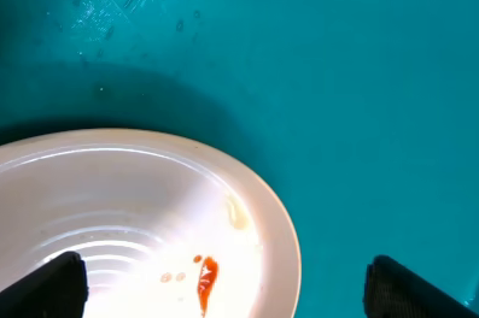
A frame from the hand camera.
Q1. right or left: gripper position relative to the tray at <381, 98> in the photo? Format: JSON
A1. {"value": "left"}

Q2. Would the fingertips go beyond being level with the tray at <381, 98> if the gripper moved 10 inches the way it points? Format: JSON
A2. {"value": true}

